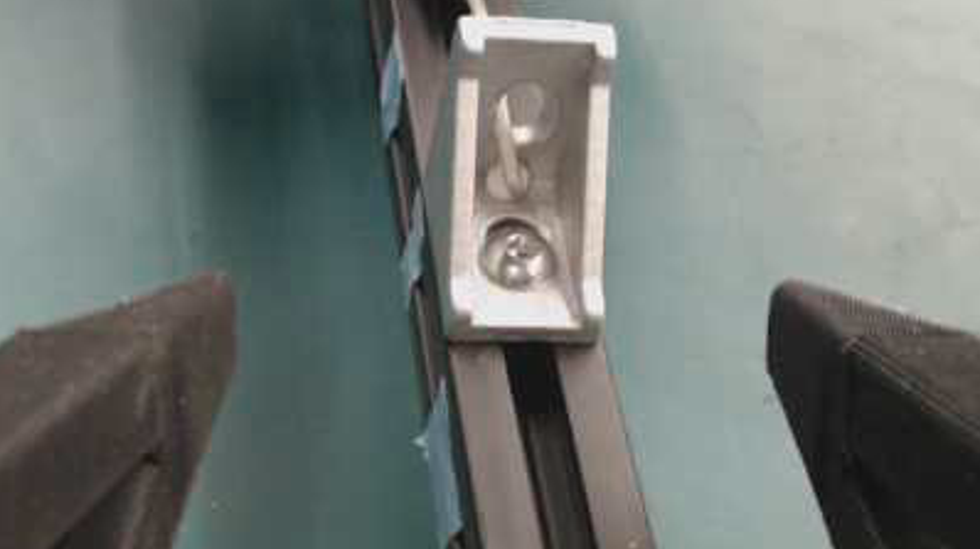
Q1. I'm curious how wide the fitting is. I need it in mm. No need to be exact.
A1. 23mm

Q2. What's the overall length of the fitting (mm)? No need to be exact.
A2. 37mm

